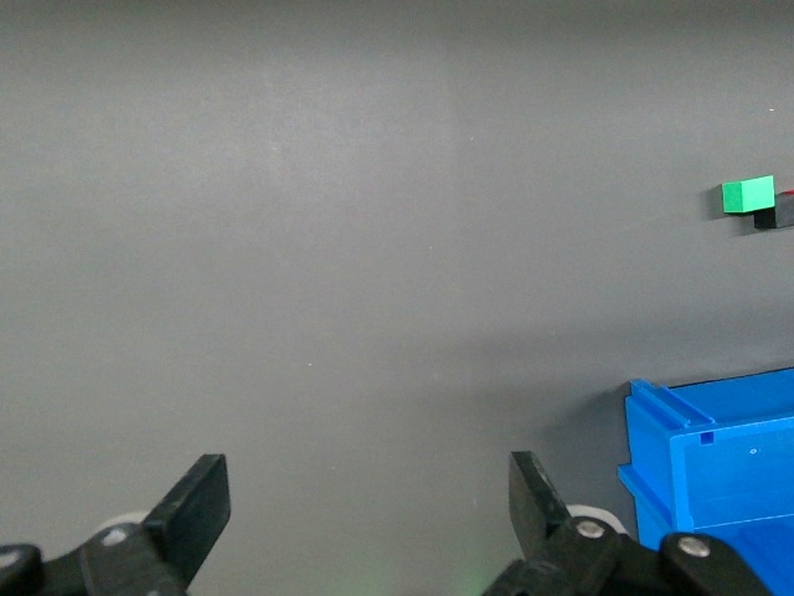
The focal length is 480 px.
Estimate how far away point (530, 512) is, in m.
0.125
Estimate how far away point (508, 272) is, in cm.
58.3
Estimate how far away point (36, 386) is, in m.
0.624
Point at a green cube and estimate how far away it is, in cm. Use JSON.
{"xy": [742, 195], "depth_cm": 52.7}
